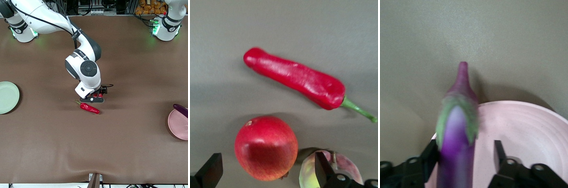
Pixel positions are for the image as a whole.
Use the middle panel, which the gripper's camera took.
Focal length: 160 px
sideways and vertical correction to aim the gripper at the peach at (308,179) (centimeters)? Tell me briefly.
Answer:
It needs 4.6 centimetres to the right and 4.0 centimetres down.
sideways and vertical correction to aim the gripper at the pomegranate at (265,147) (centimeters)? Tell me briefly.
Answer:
It needs 0.3 centimetres to the left and 0.8 centimetres up.
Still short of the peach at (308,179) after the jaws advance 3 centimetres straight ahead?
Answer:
no
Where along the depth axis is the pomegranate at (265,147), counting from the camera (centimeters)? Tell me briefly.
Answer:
Maybe 16.6 centimetres.
